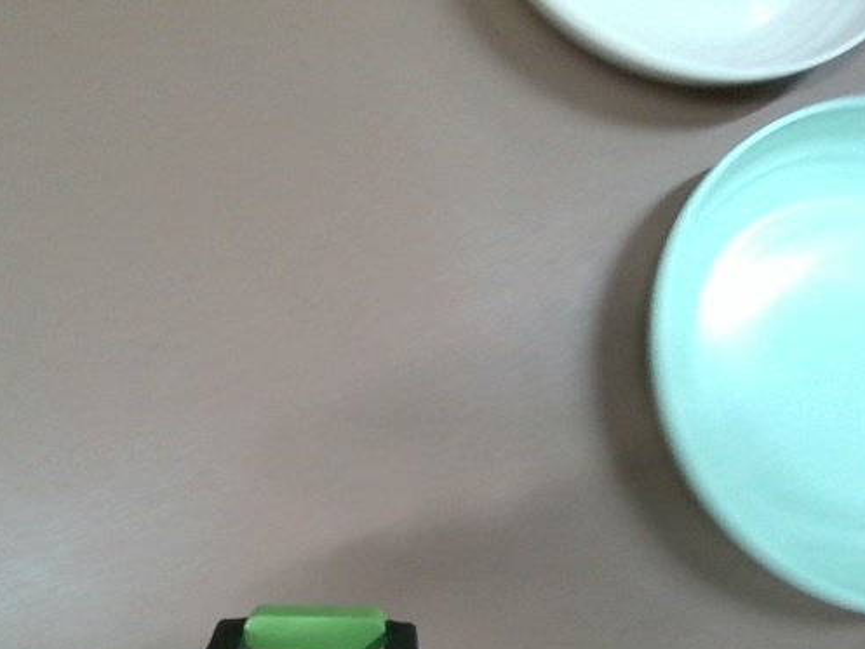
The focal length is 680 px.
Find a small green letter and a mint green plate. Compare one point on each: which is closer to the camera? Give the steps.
Small green letter: pixel (335, 639), depth ≈ 14.8 cm
Mint green plate: pixel (778, 329), depth ≈ 27.2 cm
Compare the depths: 14.8 < 27.2
Closer: small green letter
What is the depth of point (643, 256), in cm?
27.6
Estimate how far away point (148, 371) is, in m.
0.255
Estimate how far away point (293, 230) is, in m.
0.265
